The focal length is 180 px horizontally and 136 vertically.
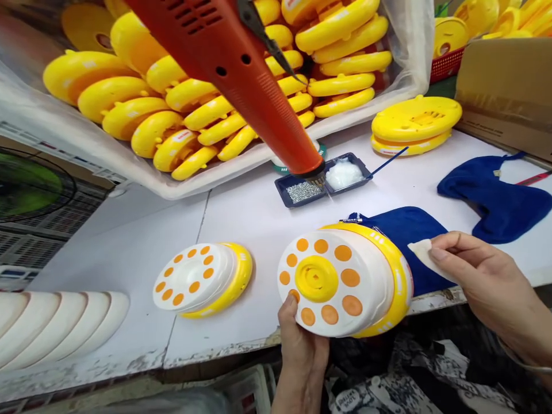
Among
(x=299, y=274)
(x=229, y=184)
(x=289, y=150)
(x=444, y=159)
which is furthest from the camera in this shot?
(x=229, y=184)

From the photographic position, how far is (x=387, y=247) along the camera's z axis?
0.193 m

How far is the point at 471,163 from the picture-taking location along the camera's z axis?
27.7 centimetres

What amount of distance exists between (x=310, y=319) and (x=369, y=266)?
0.366 ft

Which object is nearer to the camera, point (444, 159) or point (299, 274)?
point (299, 274)

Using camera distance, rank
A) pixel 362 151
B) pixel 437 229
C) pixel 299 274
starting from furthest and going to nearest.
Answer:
pixel 362 151, pixel 437 229, pixel 299 274

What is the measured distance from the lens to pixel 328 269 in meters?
0.204

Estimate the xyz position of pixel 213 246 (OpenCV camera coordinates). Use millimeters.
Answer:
(-117, 102, 400)

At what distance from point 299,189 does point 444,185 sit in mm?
325

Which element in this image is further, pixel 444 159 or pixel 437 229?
pixel 444 159

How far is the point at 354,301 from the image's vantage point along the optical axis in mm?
169

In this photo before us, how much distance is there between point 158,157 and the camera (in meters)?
0.576

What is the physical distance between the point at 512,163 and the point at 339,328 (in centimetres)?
48.6

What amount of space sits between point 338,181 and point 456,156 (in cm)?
27.8

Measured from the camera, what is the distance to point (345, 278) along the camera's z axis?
0.184 m

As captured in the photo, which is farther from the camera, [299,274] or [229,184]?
[229,184]

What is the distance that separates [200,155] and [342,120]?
420mm

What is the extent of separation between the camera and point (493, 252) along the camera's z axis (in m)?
0.122

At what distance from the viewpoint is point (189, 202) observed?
815 mm

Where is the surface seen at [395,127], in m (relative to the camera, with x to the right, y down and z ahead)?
(0.256, -0.232, 0.341)

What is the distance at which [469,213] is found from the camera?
243 millimetres

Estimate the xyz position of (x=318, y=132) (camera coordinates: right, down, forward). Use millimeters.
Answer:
(114, -268, 476)

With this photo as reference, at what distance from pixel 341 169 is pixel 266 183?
282mm
